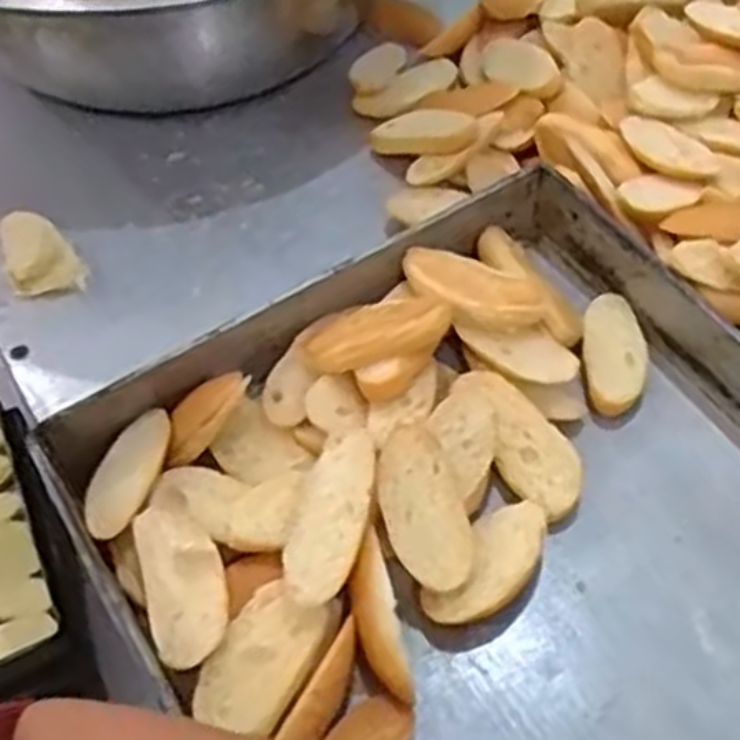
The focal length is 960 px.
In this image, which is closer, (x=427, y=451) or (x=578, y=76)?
(x=427, y=451)

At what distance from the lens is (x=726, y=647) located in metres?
0.504

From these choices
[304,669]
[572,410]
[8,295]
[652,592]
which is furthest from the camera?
[8,295]

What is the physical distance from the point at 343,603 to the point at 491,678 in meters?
0.087

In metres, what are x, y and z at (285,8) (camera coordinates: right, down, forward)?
(-0.062, -0.265, 0.693)

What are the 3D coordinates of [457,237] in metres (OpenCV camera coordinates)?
(0.057, -0.087, 0.623)

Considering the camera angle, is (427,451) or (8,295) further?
(8,295)

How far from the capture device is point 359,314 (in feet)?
1.900

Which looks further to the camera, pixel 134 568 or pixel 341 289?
pixel 341 289

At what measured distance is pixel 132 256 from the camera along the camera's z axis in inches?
26.94

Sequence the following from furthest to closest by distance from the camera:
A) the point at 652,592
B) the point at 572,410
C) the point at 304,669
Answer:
the point at 572,410, the point at 652,592, the point at 304,669

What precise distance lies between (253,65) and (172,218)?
0.456 feet

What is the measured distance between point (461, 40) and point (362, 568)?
0.485m

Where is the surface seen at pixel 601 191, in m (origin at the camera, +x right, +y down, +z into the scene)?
(0.152, -0.117, 0.618)

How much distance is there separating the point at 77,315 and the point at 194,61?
202mm

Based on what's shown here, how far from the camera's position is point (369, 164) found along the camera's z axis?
724mm

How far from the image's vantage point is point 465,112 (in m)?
0.717

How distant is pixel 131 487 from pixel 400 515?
15.1 cm

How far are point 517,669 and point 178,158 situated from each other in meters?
0.455

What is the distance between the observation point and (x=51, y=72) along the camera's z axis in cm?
74.0

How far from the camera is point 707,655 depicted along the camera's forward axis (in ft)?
1.646

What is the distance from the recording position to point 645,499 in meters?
0.557

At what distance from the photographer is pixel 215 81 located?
732 mm
